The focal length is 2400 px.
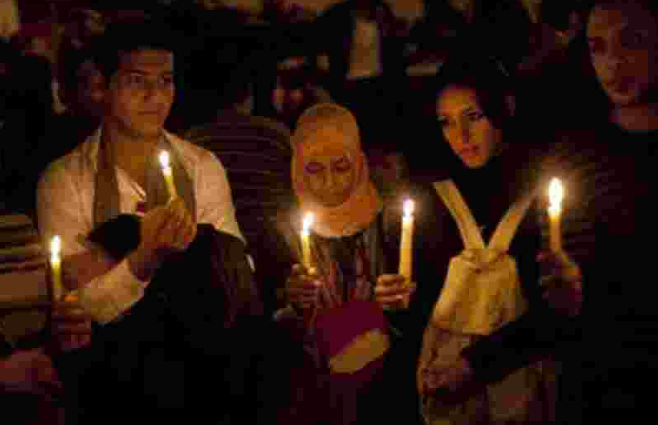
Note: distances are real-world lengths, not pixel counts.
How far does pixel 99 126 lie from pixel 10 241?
1778 millimetres

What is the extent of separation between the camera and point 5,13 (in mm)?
16246

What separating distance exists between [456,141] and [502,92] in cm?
28

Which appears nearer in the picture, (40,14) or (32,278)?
(32,278)

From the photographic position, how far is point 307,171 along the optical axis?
10.5 m

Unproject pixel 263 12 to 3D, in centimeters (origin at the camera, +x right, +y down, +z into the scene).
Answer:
(-48, -145, 1742)

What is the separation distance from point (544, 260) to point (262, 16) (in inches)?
348

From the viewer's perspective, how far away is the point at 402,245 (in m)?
9.23

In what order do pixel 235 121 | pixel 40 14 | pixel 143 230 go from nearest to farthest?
1. pixel 143 230
2. pixel 235 121
3. pixel 40 14

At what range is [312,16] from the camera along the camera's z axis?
18.2 metres

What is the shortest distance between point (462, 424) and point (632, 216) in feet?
3.56

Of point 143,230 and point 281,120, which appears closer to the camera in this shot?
point 143,230

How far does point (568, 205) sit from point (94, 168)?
2.05m

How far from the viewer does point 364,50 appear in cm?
1671

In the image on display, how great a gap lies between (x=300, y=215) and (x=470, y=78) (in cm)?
102

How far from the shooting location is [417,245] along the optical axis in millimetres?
10306

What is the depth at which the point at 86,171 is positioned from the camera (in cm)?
1030

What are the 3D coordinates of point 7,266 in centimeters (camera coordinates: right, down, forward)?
(-132, 22, 987)

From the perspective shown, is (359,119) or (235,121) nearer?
(235,121)

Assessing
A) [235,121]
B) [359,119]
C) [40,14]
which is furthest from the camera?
[40,14]

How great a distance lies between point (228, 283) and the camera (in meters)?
10.3

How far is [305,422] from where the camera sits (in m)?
10.0

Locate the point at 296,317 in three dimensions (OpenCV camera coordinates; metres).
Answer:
(-0.14, 0.44, 10.07)
